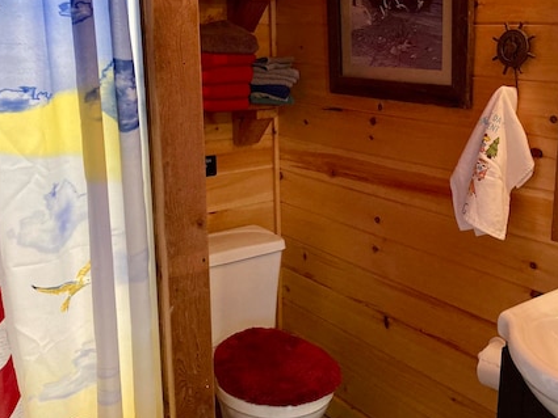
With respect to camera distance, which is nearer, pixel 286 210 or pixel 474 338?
pixel 474 338

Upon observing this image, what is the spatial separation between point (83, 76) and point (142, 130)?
180 mm

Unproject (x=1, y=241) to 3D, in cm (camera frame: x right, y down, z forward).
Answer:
(-57, 7, 144)

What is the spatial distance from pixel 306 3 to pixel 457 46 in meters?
0.80

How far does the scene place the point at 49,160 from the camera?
1449 millimetres

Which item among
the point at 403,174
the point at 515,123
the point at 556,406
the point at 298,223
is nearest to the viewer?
the point at 556,406

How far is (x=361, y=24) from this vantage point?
224 centimetres

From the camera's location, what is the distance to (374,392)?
253 cm

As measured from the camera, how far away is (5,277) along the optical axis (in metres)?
1.46

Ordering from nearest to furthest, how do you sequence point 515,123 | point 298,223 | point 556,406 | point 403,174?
1. point 556,406
2. point 515,123
3. point 403,174
4. point 298,223

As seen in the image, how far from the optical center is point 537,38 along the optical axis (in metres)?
1.70

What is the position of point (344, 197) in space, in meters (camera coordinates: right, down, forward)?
(0.24, -0.04, 2.49)

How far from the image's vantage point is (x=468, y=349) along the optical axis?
6.83 ft

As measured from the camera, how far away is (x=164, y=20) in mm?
1496

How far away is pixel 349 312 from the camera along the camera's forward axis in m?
2.58

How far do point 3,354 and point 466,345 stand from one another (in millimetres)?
1319

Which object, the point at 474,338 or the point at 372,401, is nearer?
the point at 474,338

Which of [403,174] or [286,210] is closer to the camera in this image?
[403,174]

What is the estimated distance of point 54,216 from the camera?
1.48m

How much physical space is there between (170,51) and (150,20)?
8cm

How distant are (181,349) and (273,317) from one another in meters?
0.99

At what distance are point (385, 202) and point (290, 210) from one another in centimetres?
58

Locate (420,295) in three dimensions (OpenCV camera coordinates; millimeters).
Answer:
(473, 289, 2227)
